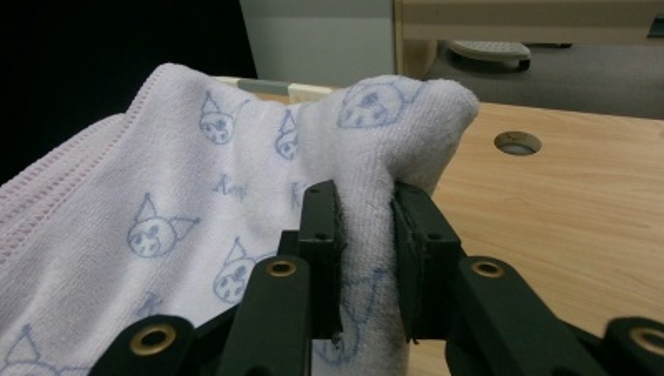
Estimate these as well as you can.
Q1. between the surface at (69, 115) and the towel at (370, 230) which is further from camera
A1. surface at (69, 115)

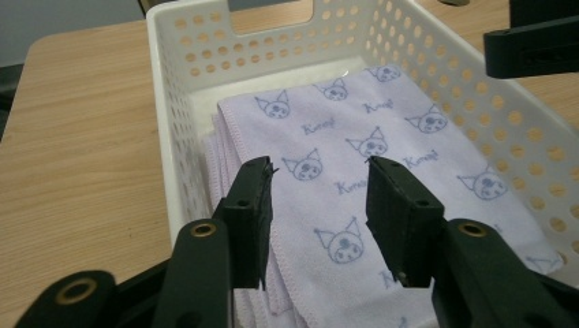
Q2. between the folded pale lilac cloth at (355, 157) and the surface at (247, 38) which is further from camera
A2. surface at (247, 38)

